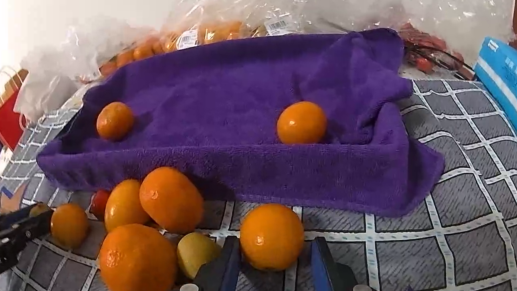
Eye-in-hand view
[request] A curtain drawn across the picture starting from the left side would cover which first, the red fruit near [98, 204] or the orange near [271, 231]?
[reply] the red fruit
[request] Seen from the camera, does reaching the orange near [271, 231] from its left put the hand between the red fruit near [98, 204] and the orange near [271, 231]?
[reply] yes
